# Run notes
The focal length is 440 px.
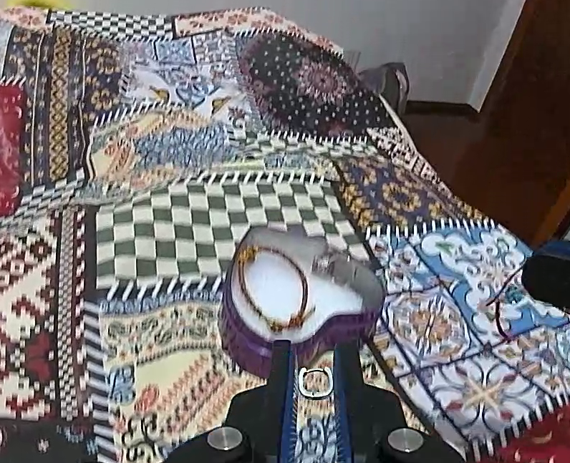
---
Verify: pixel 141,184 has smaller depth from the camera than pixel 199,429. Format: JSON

{"value": false}

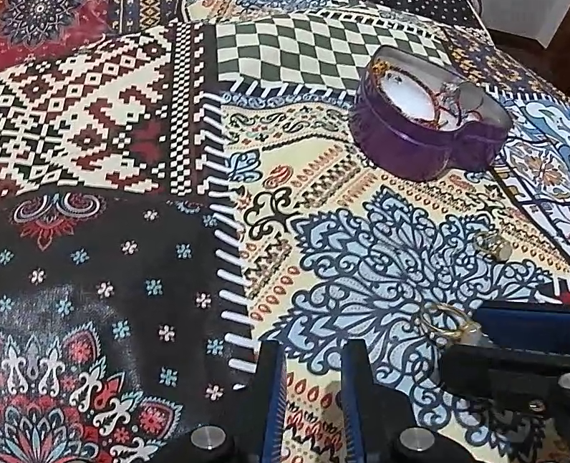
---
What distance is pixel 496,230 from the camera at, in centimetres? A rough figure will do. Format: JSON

{"value_cm": 21}

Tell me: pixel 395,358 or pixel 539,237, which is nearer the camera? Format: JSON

{"value": "pixel 395,358"}

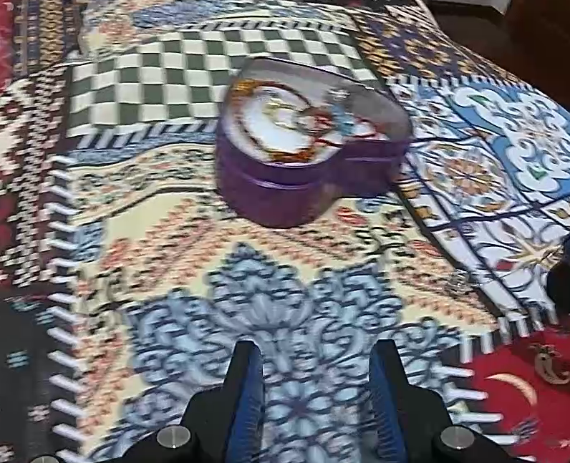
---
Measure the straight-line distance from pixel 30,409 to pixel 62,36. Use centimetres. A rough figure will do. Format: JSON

{"value_cm": 45}

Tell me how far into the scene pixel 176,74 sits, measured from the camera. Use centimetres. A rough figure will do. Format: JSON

{"value_cm": 26}

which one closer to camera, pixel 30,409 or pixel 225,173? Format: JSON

{"value": "pixel 30,409"}

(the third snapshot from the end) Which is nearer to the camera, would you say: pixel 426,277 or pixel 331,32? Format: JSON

{"value": "pixel 426,277"}

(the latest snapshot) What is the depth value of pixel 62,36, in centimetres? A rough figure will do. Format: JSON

{"value_cm": 43}

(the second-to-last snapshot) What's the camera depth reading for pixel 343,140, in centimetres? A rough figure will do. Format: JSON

{"value_cm": 24}

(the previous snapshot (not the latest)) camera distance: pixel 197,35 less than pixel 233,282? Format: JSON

{"value": false}

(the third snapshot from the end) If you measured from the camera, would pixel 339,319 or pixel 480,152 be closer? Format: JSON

{"value": "pixel 339,319"}

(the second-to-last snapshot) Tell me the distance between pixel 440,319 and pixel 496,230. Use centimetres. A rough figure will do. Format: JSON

{"value_cm": 7}

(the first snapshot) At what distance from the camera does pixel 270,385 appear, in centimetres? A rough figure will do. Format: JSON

{"value_cm": 10}

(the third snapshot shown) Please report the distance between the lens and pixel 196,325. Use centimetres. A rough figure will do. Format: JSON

{"value_cm": 15}

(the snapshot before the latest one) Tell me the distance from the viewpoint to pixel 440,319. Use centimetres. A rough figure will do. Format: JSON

{"value_cm": 16}

